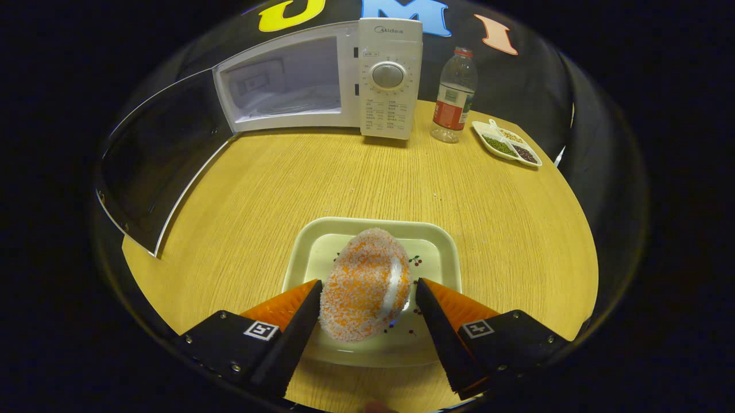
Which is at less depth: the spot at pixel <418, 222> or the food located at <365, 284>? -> The food located at <365, 284>
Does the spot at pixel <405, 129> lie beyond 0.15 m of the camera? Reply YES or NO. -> YES
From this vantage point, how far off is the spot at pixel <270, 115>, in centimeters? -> Approximately 28.6 cm
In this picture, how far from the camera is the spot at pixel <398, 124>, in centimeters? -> Approximately 24.8 cm
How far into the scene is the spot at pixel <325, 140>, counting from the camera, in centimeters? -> Approximately 29.7 cm
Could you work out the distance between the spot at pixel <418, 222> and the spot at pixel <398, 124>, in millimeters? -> Approximately 179 mm
